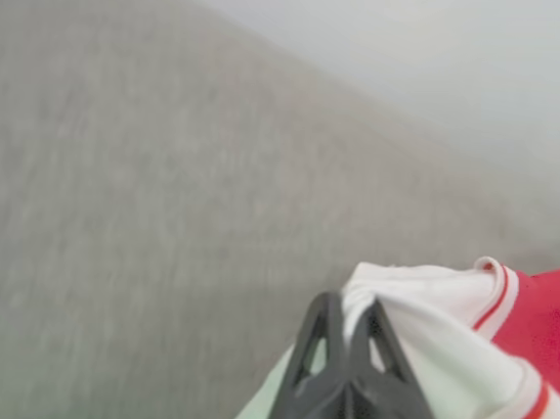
Prompt: What's the depth to the point at (209, 298) in cm?
Response: The camera is 17.6 centimeters from the point at (209, 298).

Prompt: Tell me which of the point at (61, 253) and the point at (335, 57) is more distant from the lens.
Response: The point at (335, 57) is the more distant one.

Prompt: What's the distance to the point at (17, 140) from the camera position in cm?
Response: Depth: 18.1 centimeters.

Prompt: the point at (37, 306) further than 36 centimeters from cam
Write 1 for yes and 0 for no.
Response: 0

Prompt: Quick one: depth of the point at (175, 164) in cm?
Response: I'd estimate 21.0 centimeters.

Prompt: At what distance from the camera does the point at (122, 339) appear in cm?
Response: 15.3 centimeters or so.

